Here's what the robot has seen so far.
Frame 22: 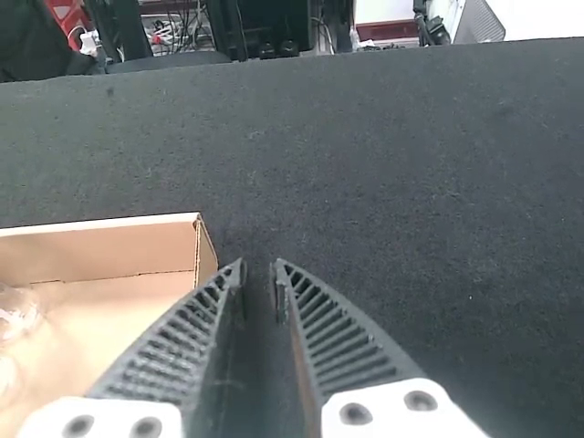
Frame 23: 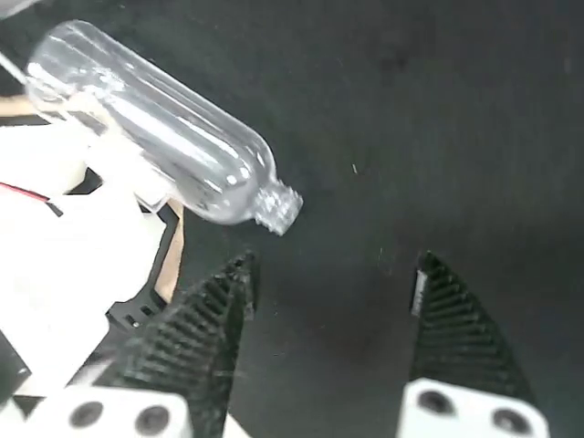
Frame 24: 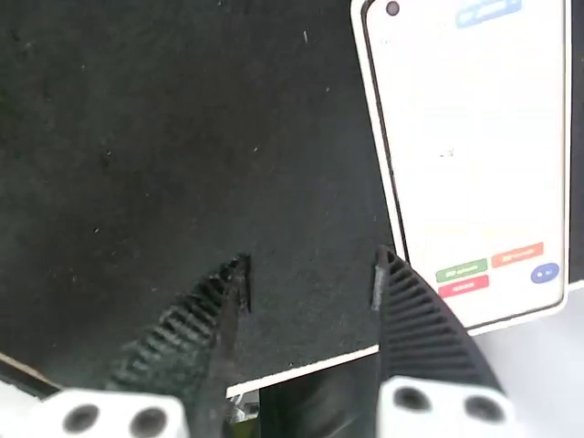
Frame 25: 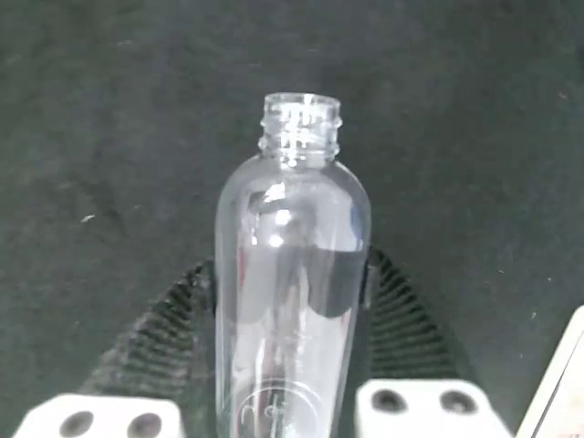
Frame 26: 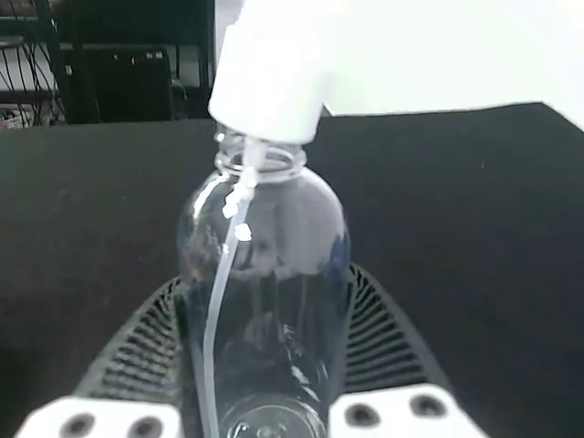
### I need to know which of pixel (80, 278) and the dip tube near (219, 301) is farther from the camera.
Pixel (80, 278)

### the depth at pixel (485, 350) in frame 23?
91 mm

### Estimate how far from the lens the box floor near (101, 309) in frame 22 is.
248 mm

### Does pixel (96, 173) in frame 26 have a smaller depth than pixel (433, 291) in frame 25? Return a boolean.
False

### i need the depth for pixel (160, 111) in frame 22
366 mm

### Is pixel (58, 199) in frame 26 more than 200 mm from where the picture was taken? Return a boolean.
True

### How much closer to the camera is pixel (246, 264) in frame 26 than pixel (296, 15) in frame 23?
54 mm

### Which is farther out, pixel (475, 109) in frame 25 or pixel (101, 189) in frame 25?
Pixel (475, 109) in frame 25

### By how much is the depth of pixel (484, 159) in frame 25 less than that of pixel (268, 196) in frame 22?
144 mm

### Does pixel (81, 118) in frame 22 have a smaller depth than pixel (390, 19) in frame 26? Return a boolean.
True

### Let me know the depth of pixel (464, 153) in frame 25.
149 mm

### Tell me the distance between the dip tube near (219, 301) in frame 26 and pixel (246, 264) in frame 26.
13 mm

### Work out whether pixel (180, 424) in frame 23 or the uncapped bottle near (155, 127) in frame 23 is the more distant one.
The uncapped bottle near (155, 127) in frame 23

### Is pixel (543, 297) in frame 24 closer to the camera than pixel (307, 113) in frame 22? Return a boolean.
True

